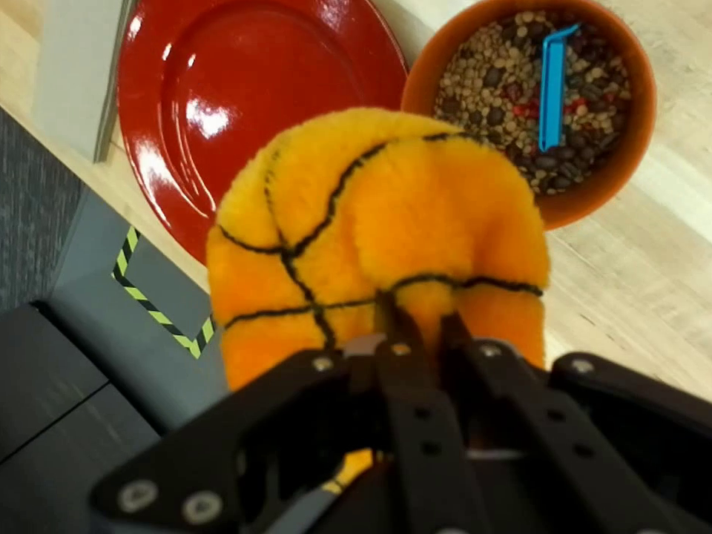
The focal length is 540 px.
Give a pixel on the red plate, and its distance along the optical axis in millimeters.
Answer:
(279, 74), 388 millimeters

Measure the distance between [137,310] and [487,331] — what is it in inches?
85.86

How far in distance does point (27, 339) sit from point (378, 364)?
251.3 cm

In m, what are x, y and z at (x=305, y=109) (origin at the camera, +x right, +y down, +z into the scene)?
(-0.037, -0.114, 0.391)

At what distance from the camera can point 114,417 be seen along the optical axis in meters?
2.214

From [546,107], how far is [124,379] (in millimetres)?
2397

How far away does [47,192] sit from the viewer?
2060 millimetres

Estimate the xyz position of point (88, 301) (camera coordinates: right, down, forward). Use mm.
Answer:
(-1127, 145, 2223)

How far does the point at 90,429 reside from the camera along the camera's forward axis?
7.039 ft

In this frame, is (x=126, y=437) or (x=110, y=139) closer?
(x=110, y=139)

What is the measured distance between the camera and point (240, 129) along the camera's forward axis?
420 mm

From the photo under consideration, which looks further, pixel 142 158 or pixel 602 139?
pixel 142 158

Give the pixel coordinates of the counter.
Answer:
[702,186]

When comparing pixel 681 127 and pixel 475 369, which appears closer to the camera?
pixel 475 369

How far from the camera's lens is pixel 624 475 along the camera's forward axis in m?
0.082

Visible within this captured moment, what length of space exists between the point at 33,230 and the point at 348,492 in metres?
2.508

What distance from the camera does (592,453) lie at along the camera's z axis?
89mm

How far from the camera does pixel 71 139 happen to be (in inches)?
19.59

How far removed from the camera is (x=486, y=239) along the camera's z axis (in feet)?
0.470

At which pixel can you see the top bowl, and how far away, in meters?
(576, 208), 0.285 meters
